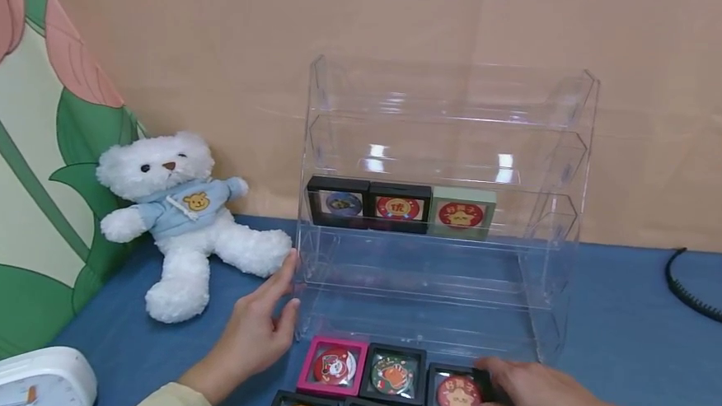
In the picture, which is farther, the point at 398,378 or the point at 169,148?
the point at 169,148

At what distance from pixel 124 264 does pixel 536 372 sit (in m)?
0.602

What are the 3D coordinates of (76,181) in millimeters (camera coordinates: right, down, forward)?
(-396, -34, 572)

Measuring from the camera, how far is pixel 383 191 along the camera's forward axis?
439 mm

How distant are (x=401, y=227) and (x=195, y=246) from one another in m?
0.314

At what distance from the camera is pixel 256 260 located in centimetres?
58.9

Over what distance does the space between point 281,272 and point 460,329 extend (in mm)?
253

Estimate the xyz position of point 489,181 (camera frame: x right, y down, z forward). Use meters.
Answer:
(0.194, -0.036, 0.576)

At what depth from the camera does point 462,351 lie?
484 millimetres

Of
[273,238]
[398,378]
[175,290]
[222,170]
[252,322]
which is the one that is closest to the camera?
[252,322]

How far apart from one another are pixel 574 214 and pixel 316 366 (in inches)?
13.92

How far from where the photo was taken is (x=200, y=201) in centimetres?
60.3

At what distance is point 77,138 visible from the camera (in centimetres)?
55.3

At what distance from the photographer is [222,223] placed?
24.37 inches

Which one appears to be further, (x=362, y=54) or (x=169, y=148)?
(x=169, y=148)

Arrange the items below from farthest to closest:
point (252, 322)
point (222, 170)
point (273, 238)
point (222, 170)
point (273, 238)
point (252, 322)

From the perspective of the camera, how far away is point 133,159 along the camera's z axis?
56.5 cm

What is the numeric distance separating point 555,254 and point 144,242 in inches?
24.92

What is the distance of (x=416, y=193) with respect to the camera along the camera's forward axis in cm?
43.7

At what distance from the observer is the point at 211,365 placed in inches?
15.35

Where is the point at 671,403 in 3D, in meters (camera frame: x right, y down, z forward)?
(0.345, 0.247, 0.422)

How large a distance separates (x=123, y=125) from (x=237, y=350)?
44.5cm

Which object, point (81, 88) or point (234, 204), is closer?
point (81, 88)
